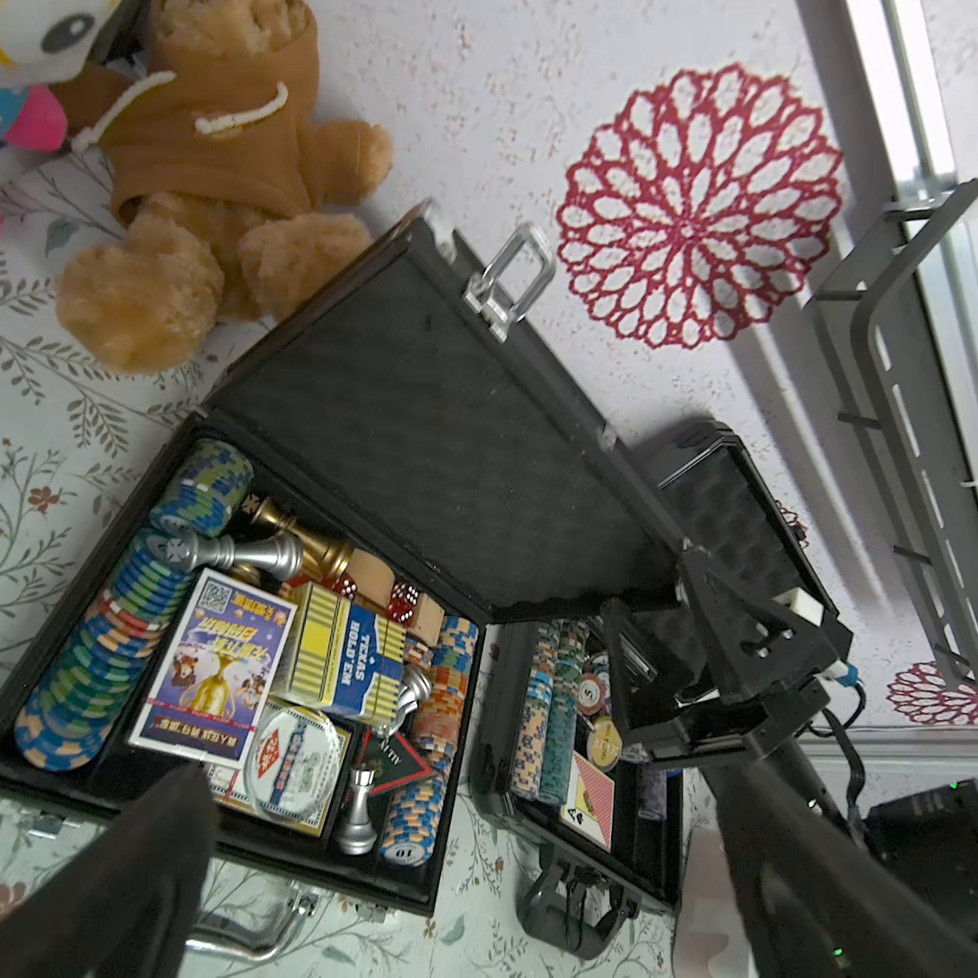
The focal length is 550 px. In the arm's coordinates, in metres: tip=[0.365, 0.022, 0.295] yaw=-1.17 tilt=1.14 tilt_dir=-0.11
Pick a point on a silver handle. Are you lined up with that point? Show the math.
Silver handle: pixel (218, 939)
Going straight down, the gripper lands at: (71, 777)
Error right in the image ≈ 0.095 m
Error up in the image ≈ -0.077 m
Image right, in the arm's axes = (cos(yaw), sin(yaw)) = (cos(-1.17), sin(-1.17)) = (0.390, -0.921)
Image up, in the arm's axes = (-sin(yaw), cos(yaw)) = (0.921, 0.390)
Move = error right × image right + error up × image up = 0.095 × (0.390, -0.921) + (-0.077) × (0.921, 0.390) = (-0.034, -0.118) m
Goal = tip + move = (0.365, 0.022) + (-0.034, -0.118) = (0.331, -0.096) m
Distance to move = √((-0.034)² + (-0.118)²) = 0.123 m
Lined up (within 0.02 m)? 0.123 ≥ 0.02, so no
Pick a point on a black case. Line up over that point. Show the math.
Black case: pixel (413, 422)
Going straight down, the gripper lands at: (71, 777)
Error right in the image ≈ 0.089 m
Error up in the image ≈ 0.170 m
Image right, in the arm's axes = (cos(yaw), sin(yaw)) = (cos(-1.17), sin(-1.17)) = (0.390, -0.921)
Image up, in the arm's axes = (-sin(yaw), cos(yaw)) = (0.921, 0.390)
Move = error right × image right + error up × image up = 0.089 × (0.390, -0.921) + 0.170 × (0.921, 0.390) = (0.191, -0.016) m
Goal = tip + move = (0.365, 0.022) + (0.191, -0.016) = (0.556, 0.006) m
Distance to move = √(0.191² + (-0.016)²) = 0.192 m
Lined up before moving (within 0.02 m)? 0.192 ≥ 0.02, so no
